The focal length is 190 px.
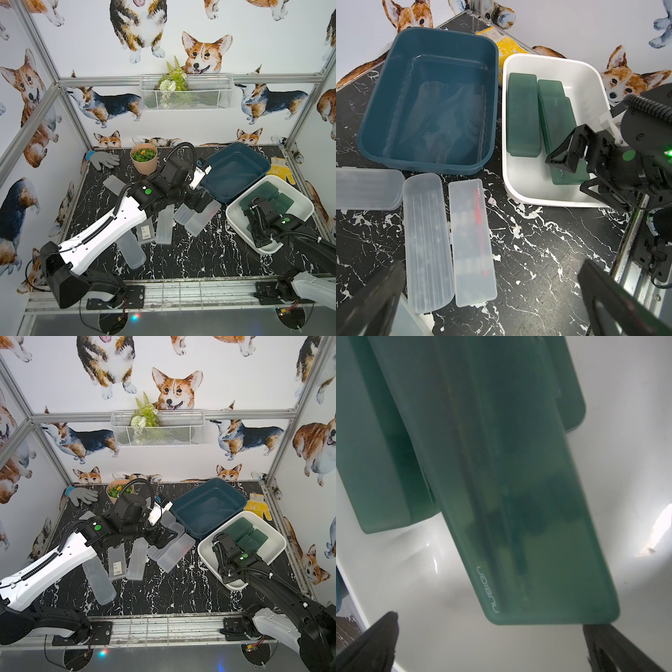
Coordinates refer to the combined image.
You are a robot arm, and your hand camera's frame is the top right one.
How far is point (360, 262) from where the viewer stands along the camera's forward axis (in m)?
0.311

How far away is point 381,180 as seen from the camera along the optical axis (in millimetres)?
353

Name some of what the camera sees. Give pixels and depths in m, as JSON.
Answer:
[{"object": "lit green lamp", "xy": [671, 153], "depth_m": 0.149}]

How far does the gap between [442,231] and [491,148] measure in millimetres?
171

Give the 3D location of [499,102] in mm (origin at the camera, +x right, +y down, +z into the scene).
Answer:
(-14, -161, 485)

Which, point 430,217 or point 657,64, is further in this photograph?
point 657,64

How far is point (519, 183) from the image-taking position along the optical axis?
0.407m

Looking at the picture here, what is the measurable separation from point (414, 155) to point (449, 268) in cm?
22.1

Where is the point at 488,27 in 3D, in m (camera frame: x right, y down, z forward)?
(-0.051, -0.437, 0.611)

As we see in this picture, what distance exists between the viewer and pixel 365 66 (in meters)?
0.477

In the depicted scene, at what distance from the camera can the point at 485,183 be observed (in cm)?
40.0

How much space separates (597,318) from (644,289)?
1.261 feet

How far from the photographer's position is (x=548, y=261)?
36.4 cm

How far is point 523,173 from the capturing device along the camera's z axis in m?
0.417

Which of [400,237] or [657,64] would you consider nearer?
[400,237]

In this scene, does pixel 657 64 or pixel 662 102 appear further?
pixel 657 64

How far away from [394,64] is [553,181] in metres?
0.434

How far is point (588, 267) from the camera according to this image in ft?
0.310
